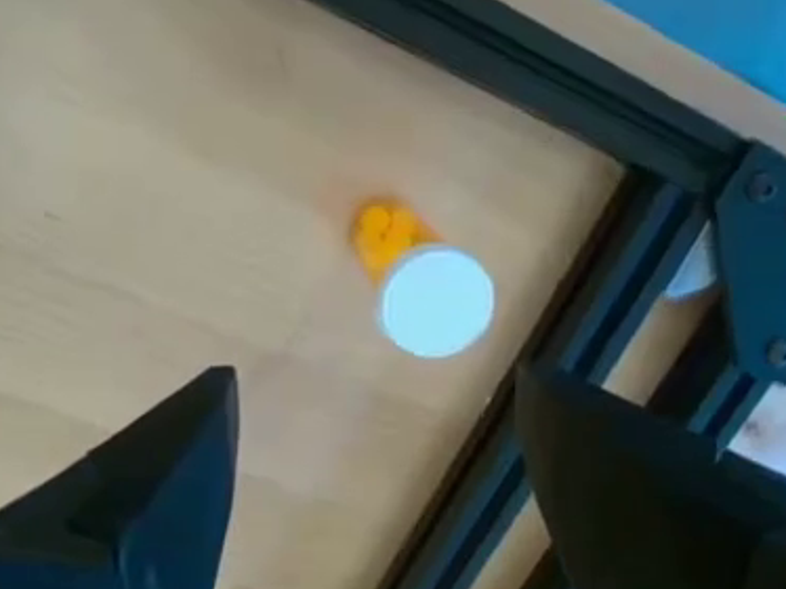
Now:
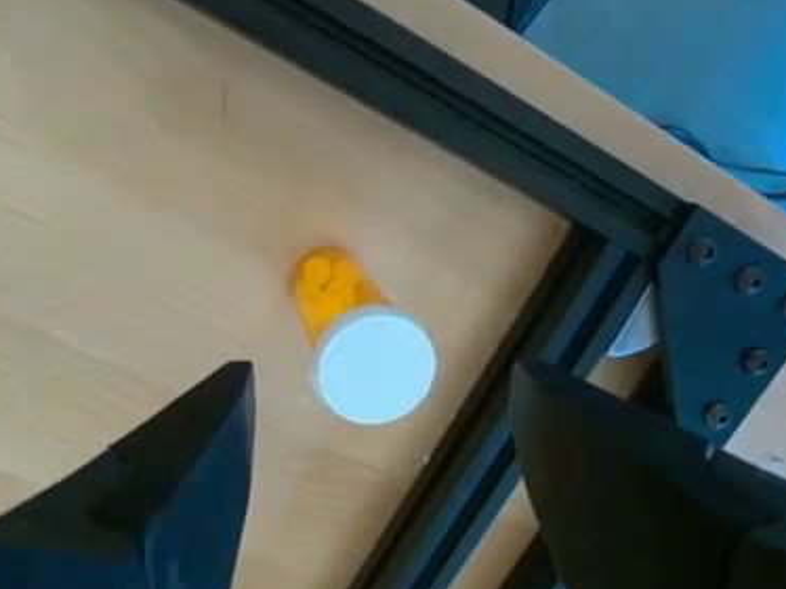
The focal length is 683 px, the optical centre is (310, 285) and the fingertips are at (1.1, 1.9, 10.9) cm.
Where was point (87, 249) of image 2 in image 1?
[157, 208]
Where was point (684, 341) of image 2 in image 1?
[743, 279]
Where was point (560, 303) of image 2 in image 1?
[617, 244]
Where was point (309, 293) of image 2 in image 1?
[370, 242]
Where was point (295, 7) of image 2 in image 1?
out of view
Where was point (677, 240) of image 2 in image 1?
[735, 177]
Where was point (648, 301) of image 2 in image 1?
[706, 239]
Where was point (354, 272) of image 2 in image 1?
[410, 220]
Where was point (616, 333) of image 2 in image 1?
[674, 272]
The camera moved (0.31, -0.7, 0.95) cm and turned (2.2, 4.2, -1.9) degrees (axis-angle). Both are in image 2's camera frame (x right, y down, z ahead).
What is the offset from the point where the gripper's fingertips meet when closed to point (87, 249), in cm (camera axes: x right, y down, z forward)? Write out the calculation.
Same point in image 1: (157, 208)
Lens distortion: small
With the camera's turn undone = (157, 208) rotated by (-2.2, -4.2, 1.9) degrees = (106, 227)
Shift in y = 227 - 249 = -22 px
Pixels from centre = 227 - 285 = -58 px
Depth = (focal length · move down - pixels from centre · move ahead) / shift = (683 · (-0.7) - (-58) · 0.95) / (-22) = (-478.1 - (-55.1)) / (-22) = -423 / (-22) = 19.2 cm
Right of the camera = (x - centre x) · depth / focal length = (87 - 310) · 19.2 / 683 = -6.3 cm
Down from the camera = (y - centre y) · depth / focal length = (249 - 285) · 19.2 / 683 = -1.0 cm
From the fingertips = (right, down, depth) - fingertips = (-6.3, -1.0, 19.2) - (1.1, 1.9, 10.9) = (-7.4, -2.9, 8.3) cm
Between the fingers? no
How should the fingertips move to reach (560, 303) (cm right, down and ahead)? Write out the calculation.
Same point in image 1: (617, 244)
Lens distortion: small
With the camera's turn undone = (617, 244) rotated by (-2.2, -4.2, 1.9) degrees = (559, 280)
Shift in y = 280 - 303 = -23 px
Pixels from centre = 280 - 285 = -5 px
Depth = (focal length · move down - pixels from centre · move ahead) / shift = (683 · (-0.7) - (-5) · 0.95) / (-23) = (-478.1 - (-4.75)) / (-23) = -473.35 / (-23) = 20.6 cm
Right of the camera = (x - centre x) · depth / focal length = (560 - 310) · 20.6 / 683 = 7.5 cm
Down from the camera = (y - centre y) · depth / focal length = (303 - 285) · 20.6 / 683 = 0.5 cm
From the fingertips = (right, down, depth) - fingertips = (7.5, 0.5, 20.6) - (1.1, 1.9, 10.9) = (6.4, -1.4, 9.7) cm
Between the fingers? no
